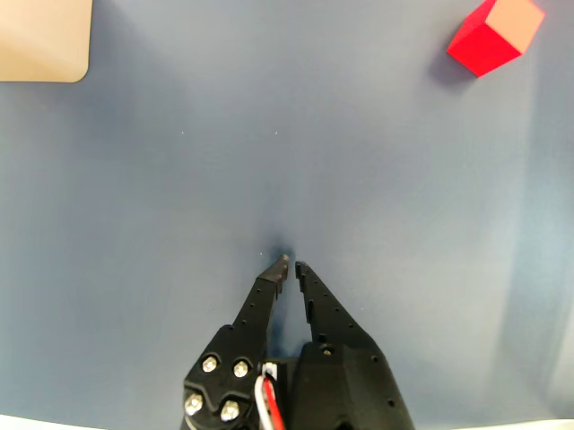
Calculate the distance from the surface at (378, 139) to the surface at (52, 369). Answer in centimetres.

Straight line: 29.1 centimeters.

Give a pixel on a small bright red cube, and its distance along the optical axis in centimetres.

(492, 37), 12.7 centimeters

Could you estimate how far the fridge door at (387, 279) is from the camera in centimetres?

I'd need a view that shows the fridge door, and this one doesn't.

